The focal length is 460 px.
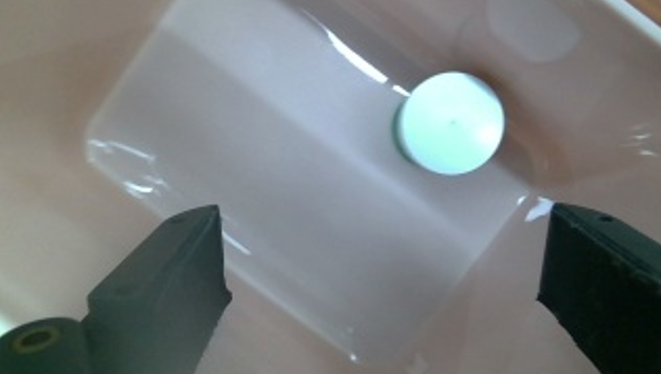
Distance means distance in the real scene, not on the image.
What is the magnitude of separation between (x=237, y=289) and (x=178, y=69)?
118mm

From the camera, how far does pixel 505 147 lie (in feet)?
0.753

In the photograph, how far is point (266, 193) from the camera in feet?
0.778

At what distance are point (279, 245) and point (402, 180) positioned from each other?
0.072m

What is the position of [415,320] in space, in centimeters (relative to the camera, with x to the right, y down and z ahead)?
(4.5, 7.1, 23.7)

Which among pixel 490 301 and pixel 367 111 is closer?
pixel 490 301

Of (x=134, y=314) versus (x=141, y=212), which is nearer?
(x=134, y=314)

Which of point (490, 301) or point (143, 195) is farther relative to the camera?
point (143, 195)

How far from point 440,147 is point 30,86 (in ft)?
0.567

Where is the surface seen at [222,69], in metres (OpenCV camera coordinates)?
(-0.055, -0.060, 0.236)

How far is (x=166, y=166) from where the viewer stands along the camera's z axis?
0.785 ft

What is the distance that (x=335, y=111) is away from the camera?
9.19 inches

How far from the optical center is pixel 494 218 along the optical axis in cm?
23.2

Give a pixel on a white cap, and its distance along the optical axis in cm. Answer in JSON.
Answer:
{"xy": [448, 120], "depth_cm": 17.5}

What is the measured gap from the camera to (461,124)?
17.5 centimetres

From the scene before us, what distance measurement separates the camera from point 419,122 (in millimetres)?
177

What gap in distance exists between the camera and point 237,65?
235 mm

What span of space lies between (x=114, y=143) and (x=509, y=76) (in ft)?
0.646
